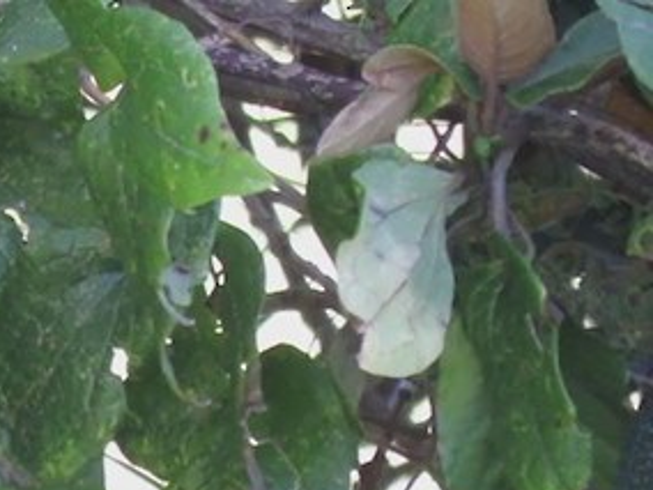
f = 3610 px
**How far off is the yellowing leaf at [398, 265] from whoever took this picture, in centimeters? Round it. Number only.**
90

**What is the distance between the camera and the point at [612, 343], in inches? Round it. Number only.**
38

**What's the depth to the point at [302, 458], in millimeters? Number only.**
970

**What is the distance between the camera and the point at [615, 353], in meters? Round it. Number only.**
0.97

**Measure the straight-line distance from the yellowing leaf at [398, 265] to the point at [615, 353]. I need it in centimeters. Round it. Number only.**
10

